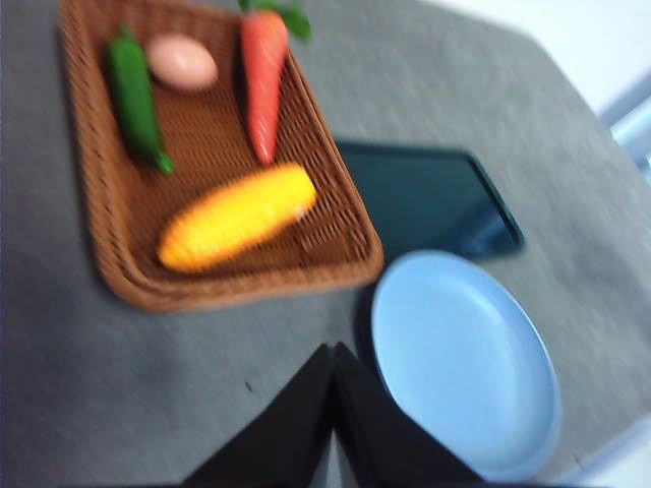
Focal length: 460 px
1. Would a gripper moving from the green pepper at pixel x=133, y=92 to the yellow-orange corn need to go rightward in the frame?
yes
2. Suppose you stand behind the camera facing the same way. Which shoulder, right or left, is the brown wicker basket at pixel x=121, y=284 closer to?
left
3. Suppose someone at the camera is told the orange carrot is leftward of the green pepper at pixel x=133, y=92. Were they told the truth?
no
4. Someone who gets it right says the orange carrot is on which side of the gripper in the camera view, left or right?
left
5. After a horizontal flip of this frame, like a selfie preview, where would the blue plate at pixel x=464, y=362 appear: left or right?
left
